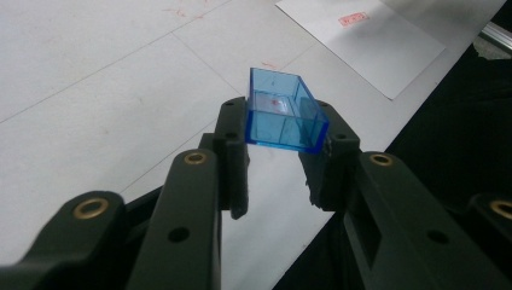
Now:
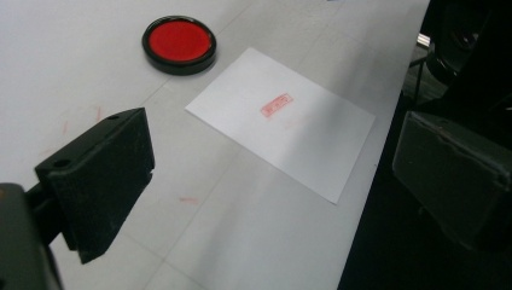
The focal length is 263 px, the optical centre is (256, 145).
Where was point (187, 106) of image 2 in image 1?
[277, 3]
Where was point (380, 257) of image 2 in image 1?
[424, 150]
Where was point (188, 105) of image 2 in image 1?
[279, 2]
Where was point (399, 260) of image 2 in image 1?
[441, 156]
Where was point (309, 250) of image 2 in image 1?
[362, 124]
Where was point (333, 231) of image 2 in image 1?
[386, 118]
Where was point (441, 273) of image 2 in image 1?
[480, 173]
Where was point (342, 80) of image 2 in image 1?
[419, 13]
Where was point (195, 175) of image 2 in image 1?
[276, 51]
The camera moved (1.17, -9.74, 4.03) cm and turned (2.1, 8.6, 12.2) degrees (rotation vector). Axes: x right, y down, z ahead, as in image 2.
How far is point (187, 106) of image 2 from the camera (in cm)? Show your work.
Same point in image 1: (277, 3)
Lens distortion: small
Corrected for the turn = (277, 3) rotated by (-2.1, -8.6, -12.2) degrees = (209, 17)
Shift in y = 17 - 106 = -89 px
Pixels from centre = 17 - 145 = -128 px
Depth = (focal length * move down - pixels from centre * move ahead) / shift = (263 * (-9.74) - (-128) * 4.03) / (-89) = (-2561.62 - (-515.84)) / (-89) = -2045.78 / (-89) = 23.0 cm
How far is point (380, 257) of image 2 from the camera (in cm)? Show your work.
Same point in image 1: (424, 150)
Lens distortion: small
Corrected for the turn = (424, 150) rotated by (-2.1, -8.6, -12.2) degrees = (372, 130)
Shift in y = 130 - 257 = -127 px
Pixels from centre = 130 - 145 = -15 px
Depth = (focal length * move down - pixels from centre * move ahead) / shift = (263 * (-9.74) - (-15) * 4.03) / (-127) = (-2561.62 - (-60.45)) / (-127) = -2501.17 / (-127) = 19.7 cm
